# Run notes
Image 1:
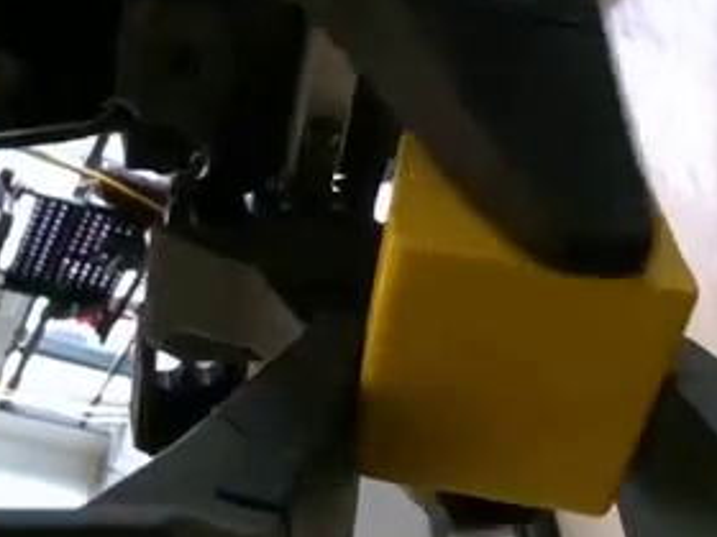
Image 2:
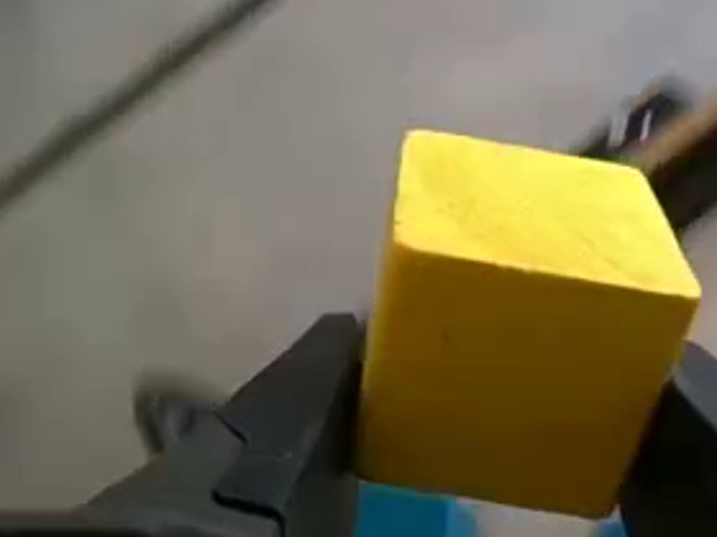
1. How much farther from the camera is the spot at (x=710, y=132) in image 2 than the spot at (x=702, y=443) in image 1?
20.4cm
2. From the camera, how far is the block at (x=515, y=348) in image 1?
8.3cm
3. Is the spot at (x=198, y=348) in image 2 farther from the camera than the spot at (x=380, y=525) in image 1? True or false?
false
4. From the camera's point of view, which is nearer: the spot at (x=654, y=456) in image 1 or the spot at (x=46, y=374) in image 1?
the spot at (x=654, y=456) in image 1
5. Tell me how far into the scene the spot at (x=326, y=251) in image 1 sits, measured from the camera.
14.6cm
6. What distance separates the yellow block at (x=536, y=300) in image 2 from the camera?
7.9cm
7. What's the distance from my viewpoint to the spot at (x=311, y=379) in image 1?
8.6cm
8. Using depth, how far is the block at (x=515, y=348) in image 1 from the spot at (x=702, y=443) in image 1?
1.9cm
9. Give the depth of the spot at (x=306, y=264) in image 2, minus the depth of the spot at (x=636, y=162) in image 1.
127.0cm
